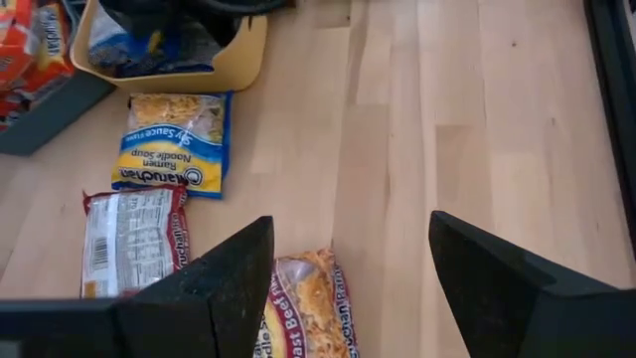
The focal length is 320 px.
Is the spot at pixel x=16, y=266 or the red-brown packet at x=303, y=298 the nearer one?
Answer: the red-brown packet at x=303, y=298
